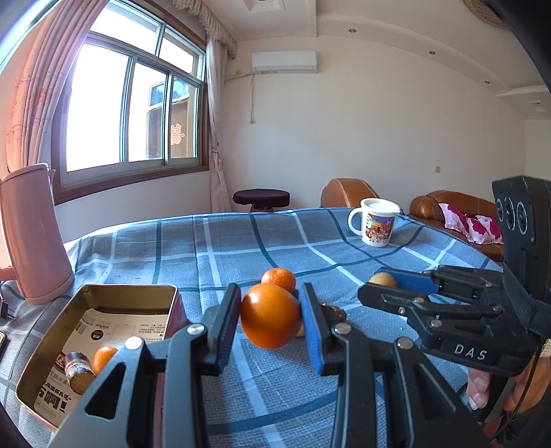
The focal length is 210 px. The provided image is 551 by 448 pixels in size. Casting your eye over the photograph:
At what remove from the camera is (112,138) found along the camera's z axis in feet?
3.36

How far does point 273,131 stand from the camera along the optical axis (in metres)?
2.34

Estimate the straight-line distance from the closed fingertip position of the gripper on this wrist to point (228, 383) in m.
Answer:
0.11

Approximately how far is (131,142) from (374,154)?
8.301 ft

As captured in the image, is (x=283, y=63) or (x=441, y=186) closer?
(x=283, y=63)

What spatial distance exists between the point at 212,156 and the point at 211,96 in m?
0.73

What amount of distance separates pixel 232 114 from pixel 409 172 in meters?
2.38

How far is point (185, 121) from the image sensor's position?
1.92 meters

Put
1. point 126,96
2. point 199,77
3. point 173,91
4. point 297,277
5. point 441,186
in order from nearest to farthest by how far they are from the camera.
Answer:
point 297,277, point 126,96, point 173,91, point 199,77, point 441,186

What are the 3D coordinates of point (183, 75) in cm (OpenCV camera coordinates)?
(-85.4, -159.3, 150.6)

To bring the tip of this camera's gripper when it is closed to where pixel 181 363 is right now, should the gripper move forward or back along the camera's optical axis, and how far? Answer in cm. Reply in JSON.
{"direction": "back", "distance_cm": 7.3}

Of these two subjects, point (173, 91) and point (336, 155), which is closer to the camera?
point (173, 91)

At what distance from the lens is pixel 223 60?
1.90 meters

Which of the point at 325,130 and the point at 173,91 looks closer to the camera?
the point at 173,91

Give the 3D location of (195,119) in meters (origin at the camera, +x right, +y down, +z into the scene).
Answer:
(-0.829, -1.302, 1.985)

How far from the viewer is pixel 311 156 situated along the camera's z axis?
92.98 inches

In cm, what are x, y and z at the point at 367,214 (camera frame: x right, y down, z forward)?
(22.6, -5.0, 44.8)

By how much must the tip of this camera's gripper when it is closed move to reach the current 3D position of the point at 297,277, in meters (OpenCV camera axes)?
(0.045, 0.033, 0.208)

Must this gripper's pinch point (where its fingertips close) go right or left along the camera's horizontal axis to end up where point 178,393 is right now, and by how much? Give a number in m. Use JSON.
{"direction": "left", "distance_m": 0.027}

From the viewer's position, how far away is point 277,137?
7.722 ft

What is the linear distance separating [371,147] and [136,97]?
250.3cm

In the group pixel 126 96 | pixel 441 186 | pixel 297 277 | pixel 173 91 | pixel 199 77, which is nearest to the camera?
pixel 297 277

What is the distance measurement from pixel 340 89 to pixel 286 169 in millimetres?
1271

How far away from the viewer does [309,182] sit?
246.5cm

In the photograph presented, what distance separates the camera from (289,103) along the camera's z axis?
2181 mm

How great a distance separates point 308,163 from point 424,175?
1.60 meters

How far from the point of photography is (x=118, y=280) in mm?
292
